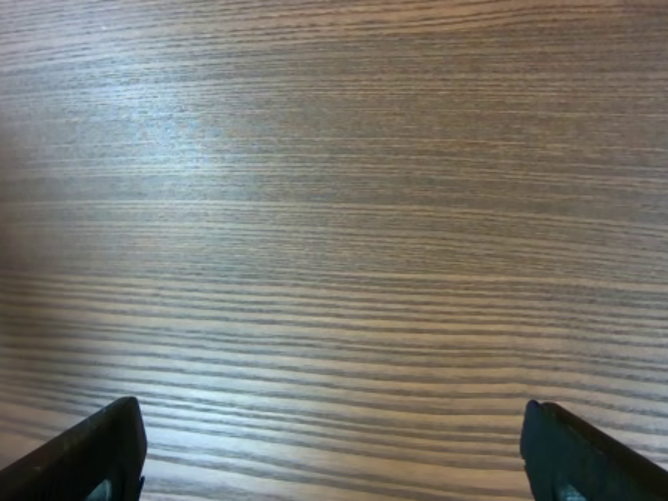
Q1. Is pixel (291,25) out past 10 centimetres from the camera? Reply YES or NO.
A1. YES

